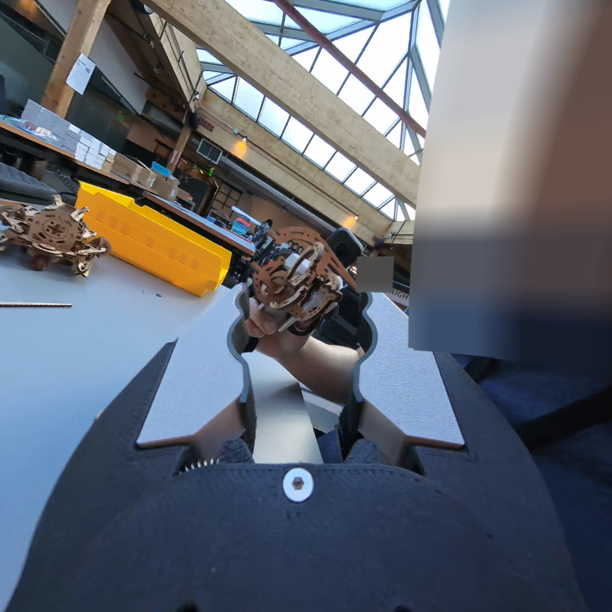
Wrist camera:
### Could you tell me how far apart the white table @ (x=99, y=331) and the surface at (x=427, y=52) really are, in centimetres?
Around 688.8 centimetres, point to point.

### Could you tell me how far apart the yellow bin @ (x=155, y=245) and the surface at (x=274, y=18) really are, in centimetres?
Around 680.4 centimetres, point to point.

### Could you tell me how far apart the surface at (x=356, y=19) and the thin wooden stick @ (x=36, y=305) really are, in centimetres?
Around 704.5 centimetres, point to point.

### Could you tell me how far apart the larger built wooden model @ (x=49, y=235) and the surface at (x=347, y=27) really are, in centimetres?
Around 689.4 centimetres, point to point.

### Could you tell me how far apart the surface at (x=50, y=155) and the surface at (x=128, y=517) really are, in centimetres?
Around 334.3 centimetres, point to point.

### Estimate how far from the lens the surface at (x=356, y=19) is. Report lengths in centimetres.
Maybe 474.7 centimetres.

